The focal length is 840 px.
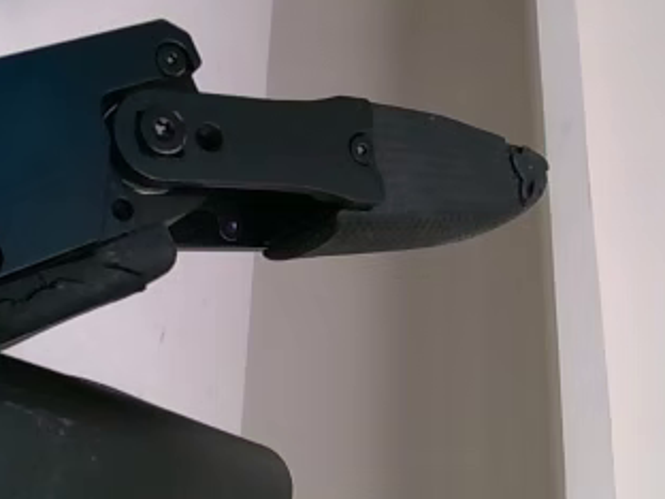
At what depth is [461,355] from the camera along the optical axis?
0.678 m

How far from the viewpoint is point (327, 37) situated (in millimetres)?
794

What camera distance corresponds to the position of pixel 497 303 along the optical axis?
68.4 centimetres

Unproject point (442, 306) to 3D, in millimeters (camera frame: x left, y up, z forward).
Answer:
(-86, -45, 690)

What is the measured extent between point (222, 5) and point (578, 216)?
305 millimetres

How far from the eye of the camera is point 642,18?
777 millimetres

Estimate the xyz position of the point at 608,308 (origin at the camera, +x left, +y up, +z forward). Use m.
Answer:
(-0.216, -0.046, 0.696)

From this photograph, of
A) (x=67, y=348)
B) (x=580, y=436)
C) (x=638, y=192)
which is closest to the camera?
(x=67, y=348)

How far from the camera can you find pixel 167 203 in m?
0.090

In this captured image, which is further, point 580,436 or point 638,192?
point 638,192

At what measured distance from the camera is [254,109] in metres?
0.096

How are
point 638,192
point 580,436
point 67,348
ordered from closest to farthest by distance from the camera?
point 67,348 → point 580,436 → point 638,192

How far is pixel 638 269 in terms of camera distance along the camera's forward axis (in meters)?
0.703

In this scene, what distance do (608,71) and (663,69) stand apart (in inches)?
1.72

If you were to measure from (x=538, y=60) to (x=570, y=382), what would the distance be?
0.867 ft

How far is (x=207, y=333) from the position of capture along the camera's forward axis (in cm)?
58.4

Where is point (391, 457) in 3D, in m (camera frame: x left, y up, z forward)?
(-0.044, -0.161, 0.662)

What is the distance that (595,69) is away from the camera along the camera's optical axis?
0.769 meters

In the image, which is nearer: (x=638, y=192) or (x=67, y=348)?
(x=67, y=348)

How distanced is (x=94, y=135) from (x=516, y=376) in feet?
2.019

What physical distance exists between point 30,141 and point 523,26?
76.0 cm

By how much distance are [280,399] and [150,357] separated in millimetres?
218
